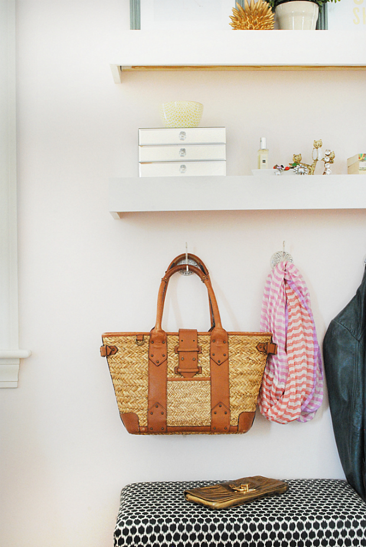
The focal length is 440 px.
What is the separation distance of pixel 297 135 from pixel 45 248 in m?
0.91

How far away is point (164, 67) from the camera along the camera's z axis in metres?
1.42

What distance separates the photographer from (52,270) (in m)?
1.43

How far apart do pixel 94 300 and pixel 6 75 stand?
30.4 inches

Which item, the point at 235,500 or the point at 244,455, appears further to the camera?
the point at 244,455

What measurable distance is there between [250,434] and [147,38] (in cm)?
126

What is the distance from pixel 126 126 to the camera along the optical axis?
1433 mm

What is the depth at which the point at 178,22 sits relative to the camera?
1323 millimetres

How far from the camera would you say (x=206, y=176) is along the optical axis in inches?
49.8

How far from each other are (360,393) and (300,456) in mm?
303

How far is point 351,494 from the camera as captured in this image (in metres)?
1.31

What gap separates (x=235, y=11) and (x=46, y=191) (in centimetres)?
80

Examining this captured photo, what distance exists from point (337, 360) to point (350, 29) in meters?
1.02

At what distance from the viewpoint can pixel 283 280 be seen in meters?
1.37

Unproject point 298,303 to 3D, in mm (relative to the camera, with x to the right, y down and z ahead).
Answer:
(362, 95, 1378)

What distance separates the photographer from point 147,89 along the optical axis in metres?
1.43

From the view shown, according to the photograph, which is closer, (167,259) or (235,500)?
(235,500)

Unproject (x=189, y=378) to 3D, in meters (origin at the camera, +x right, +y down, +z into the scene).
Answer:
(0.02, 0.31, 1.29)

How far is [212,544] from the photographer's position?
1152 mm

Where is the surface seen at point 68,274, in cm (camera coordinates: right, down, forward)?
(-37, 0, 143)
